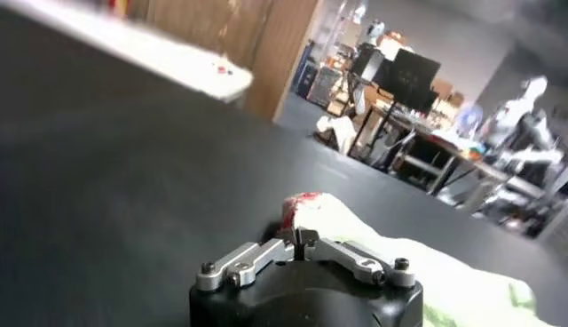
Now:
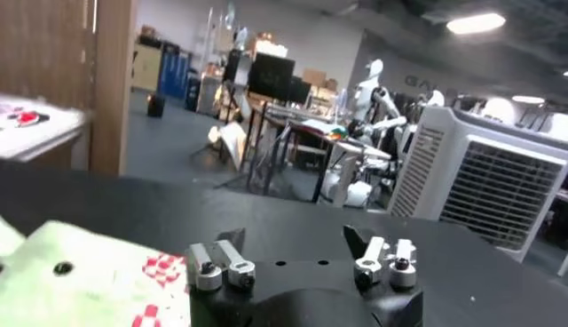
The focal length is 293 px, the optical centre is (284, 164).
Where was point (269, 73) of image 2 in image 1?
[408, 72]
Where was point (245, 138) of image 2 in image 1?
[354, 135]
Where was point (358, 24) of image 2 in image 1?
[509, 35]
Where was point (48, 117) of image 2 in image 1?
[231, 72]
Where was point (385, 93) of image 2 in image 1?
[541, 120]
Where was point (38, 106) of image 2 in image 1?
[223, 61]
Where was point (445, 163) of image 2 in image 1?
out of view
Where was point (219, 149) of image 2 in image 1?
[327, 140]
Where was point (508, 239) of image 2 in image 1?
out of view
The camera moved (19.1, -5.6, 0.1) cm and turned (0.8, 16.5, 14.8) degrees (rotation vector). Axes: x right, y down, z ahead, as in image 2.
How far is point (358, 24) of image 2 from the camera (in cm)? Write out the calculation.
Match in image 1: (509, 35)
Lens distortion: small
With the camera's turn undone = (509, 35) rotated by (-0.8, -16.5, -14.8) degrees = (365, 21)
Disparity in x = 365 - 358 = 7 px, too small to triangulate
Estimated depth ≈ 701.5 cm
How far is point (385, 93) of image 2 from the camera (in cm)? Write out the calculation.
Match in image 1: (541, 120)
Lens distortion: small
With the camera's turn undone = (541, 120) rotated by (-0.8, -16.5, -14.8) degrees = (405, 88)
Disparity in x = 405 - 385 = 20 px
Pixels from centre = 405 - 284 = 121 px
Depth = (focal length · move right - pixels from centre · move ahead) / disparity = (293 · 19.1 - 121 · 0.1) / 20 = (5596.3 - 12.1) / 20 = 5584.2 / 20 = 279.2 cm
